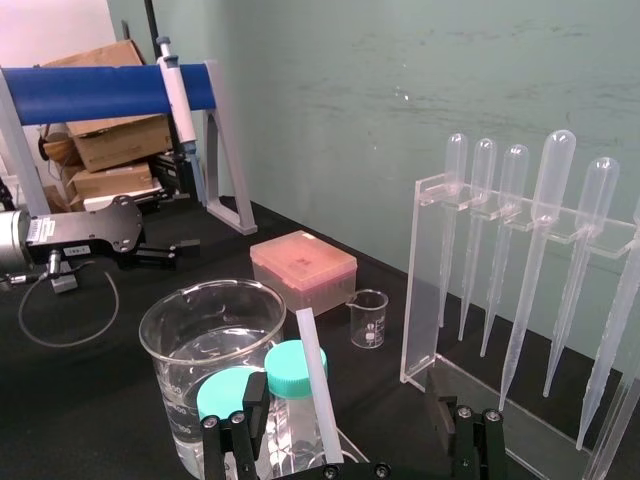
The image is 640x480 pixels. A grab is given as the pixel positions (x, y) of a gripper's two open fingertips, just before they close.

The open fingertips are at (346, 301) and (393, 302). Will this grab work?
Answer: No

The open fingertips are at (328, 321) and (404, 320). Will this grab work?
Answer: Yes

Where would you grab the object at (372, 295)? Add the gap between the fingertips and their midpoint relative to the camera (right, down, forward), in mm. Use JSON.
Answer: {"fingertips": [[337, 322], [397, 324]], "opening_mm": 61, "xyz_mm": [45, 80, 411]}

